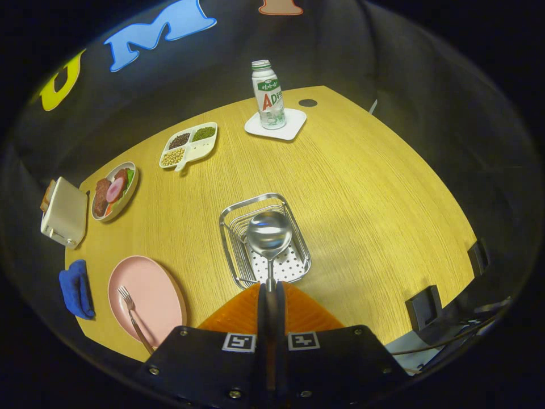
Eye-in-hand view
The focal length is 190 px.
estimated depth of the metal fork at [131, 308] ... 21.7 centimetres.
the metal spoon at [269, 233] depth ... 15.5 centimetres.
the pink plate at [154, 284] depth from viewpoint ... 24.4 centimetres.
